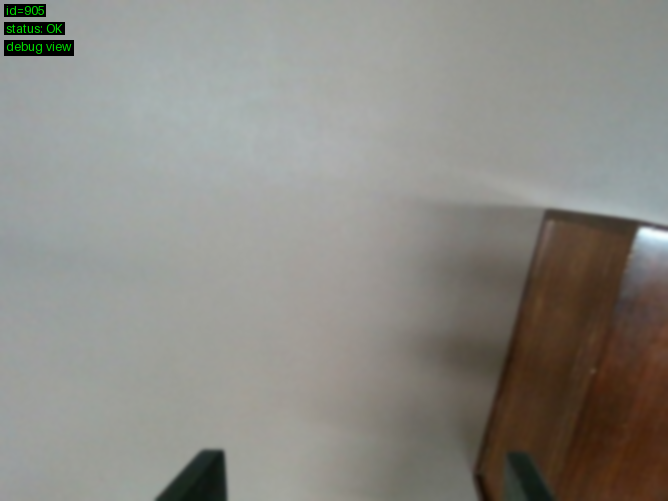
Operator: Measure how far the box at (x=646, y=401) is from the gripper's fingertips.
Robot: Estimated at 281mm.
